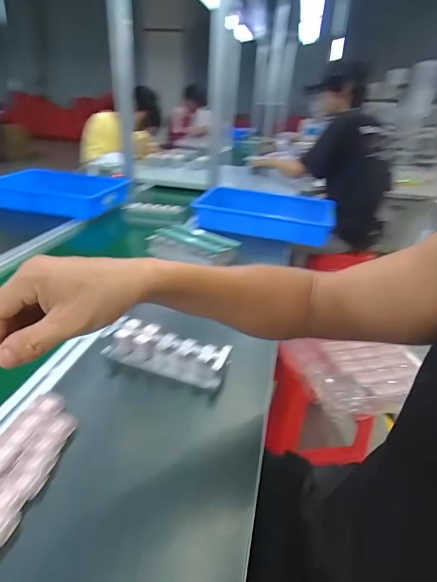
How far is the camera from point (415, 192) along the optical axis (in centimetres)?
204.2

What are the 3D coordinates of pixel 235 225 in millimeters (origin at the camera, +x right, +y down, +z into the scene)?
(53, -201, 1044)

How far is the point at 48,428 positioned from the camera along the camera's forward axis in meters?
0.410

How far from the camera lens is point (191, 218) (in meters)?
1.162

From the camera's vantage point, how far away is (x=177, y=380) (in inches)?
19.71

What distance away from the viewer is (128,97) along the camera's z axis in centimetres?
173.3

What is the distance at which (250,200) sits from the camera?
122.8cm

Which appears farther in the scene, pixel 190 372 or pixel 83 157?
pixel 83 157

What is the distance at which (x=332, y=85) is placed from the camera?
5.097 feet

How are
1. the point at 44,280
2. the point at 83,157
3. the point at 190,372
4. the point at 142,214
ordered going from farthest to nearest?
the point at 83,157 > the point at 142,214 > the point at 190,372 > the point at 44,280

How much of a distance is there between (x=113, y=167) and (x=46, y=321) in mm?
1356

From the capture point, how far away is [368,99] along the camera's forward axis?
6.874 feet

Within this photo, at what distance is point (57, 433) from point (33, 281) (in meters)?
0.242

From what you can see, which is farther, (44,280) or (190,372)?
(190,372)

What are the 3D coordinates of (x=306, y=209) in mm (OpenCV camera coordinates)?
(313, -291, 1211)

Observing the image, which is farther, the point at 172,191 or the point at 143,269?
the point at 172,191

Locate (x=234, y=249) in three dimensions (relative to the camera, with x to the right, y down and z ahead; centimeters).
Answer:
(4.0, -10.5, 84.9)

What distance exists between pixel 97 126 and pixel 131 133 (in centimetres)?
17.9

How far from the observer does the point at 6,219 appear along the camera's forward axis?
1.162 m

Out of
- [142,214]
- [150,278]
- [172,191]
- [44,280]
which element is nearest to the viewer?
[44,280]

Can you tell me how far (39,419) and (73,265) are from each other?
253 millimetres

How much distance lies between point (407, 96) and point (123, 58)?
1.589 meters

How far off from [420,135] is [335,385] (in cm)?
197.9
